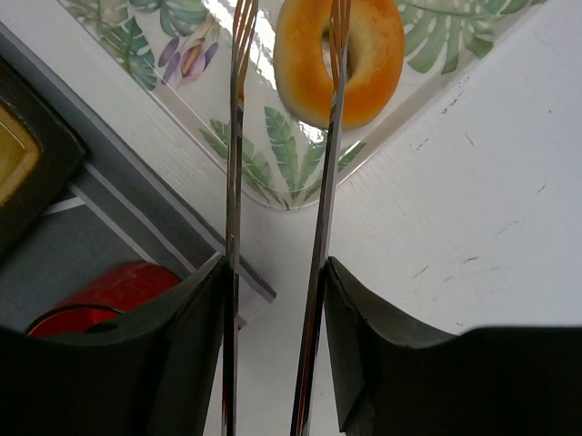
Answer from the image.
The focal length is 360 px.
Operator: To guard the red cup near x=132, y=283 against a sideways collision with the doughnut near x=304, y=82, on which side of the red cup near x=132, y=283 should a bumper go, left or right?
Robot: right
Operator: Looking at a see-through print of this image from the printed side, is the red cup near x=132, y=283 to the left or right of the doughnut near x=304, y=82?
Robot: left
